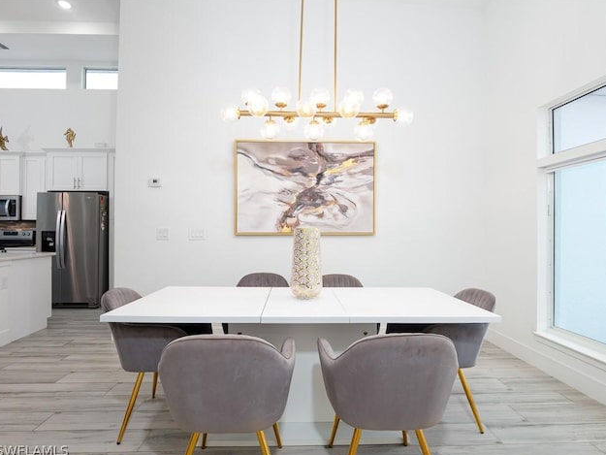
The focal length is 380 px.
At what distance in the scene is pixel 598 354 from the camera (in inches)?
105

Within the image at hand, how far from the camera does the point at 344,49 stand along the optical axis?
163 inches

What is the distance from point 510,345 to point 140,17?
5026 millimetres

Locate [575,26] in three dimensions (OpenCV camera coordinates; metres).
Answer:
(2.04, -1.50, 2.86)

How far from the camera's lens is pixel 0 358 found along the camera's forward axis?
334 cm

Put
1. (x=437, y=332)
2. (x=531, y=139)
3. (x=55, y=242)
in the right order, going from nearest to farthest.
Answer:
(x=437, y=332)
(x=531, y=139)
(x=55, y=242)

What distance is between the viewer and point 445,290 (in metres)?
4.11

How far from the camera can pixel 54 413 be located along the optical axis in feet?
7.79

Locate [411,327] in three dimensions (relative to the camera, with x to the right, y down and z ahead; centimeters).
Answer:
(66, 61, 232)

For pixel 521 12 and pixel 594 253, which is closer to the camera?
pixel 594 253

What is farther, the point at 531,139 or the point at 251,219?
the point at 251,219

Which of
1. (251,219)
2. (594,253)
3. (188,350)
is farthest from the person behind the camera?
(251,219)

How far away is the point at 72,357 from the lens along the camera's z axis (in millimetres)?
3412

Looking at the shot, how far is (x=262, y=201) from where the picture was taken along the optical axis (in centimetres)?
403

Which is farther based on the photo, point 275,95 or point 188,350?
point 275,95

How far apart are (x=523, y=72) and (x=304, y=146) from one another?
84.6 inches

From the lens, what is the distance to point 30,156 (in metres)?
5.80

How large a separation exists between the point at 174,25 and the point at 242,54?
795 mm

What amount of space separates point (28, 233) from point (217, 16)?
4.32m

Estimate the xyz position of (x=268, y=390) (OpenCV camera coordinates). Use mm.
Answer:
(-128, 599, 1402)

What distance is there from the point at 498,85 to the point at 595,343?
256 centimetres

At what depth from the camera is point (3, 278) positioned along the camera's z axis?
3738mm

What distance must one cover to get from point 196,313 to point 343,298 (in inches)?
36.2
